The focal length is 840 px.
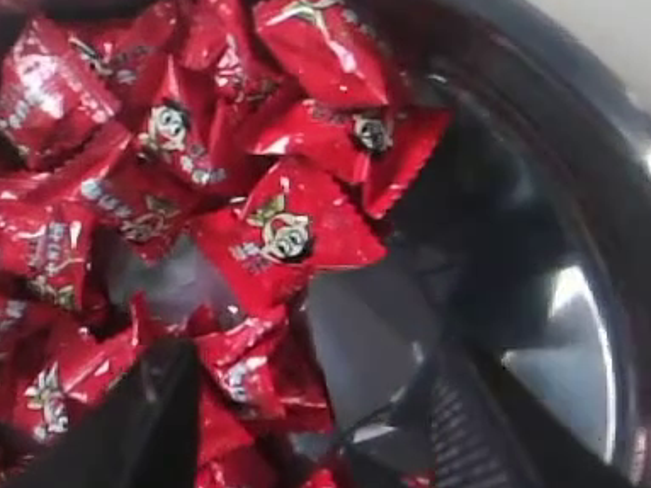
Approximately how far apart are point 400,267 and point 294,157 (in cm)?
3.9

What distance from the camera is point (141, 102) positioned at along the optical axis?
0.191 meters

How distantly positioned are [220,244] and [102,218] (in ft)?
0.096

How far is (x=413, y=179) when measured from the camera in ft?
0.661

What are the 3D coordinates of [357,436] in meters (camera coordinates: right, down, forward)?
(0.008, 0.048, 0.217)

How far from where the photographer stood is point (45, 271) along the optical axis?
20.6cm

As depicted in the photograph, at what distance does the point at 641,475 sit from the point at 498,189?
0.241 ft

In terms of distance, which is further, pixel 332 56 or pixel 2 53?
pixel 2 53

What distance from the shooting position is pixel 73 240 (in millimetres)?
203

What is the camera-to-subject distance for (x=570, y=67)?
0.501ft

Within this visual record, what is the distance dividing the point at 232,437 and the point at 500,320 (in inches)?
2.72

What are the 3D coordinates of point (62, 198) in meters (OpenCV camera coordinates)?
(-0.059, -0.010, 0.187)

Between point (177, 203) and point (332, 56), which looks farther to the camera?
point (177, 203)

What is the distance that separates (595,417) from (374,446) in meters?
0.054

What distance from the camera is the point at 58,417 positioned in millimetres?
209

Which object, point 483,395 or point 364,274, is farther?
point 364,274

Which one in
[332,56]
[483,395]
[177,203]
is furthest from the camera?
[177,203]

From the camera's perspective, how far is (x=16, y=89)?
0.192 meters

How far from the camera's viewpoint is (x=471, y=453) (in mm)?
99

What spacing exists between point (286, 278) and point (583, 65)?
85mm

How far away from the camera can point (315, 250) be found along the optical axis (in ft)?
0.644

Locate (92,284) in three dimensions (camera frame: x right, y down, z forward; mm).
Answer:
(-59, 10, 216)

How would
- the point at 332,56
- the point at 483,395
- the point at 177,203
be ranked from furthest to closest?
the point at 177,203
the point at 332,56
the point at 483,395
